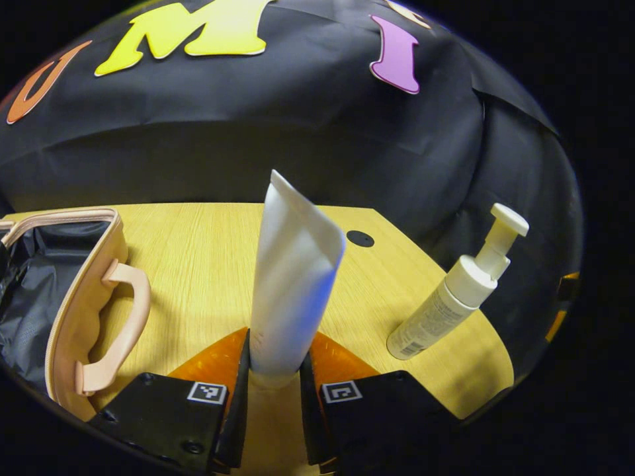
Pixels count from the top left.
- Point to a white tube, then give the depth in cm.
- (293, 278), 7.3 centimetres
